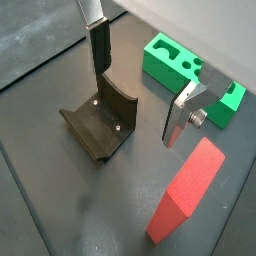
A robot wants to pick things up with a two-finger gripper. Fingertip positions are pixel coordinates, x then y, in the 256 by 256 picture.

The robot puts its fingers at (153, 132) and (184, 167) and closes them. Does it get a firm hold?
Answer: No

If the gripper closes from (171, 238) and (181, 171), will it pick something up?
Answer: No

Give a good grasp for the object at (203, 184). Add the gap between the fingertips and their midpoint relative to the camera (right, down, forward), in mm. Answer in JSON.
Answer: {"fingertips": [[169, 167], [205, 209]], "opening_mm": 47, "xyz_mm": [66, 49, 169]}

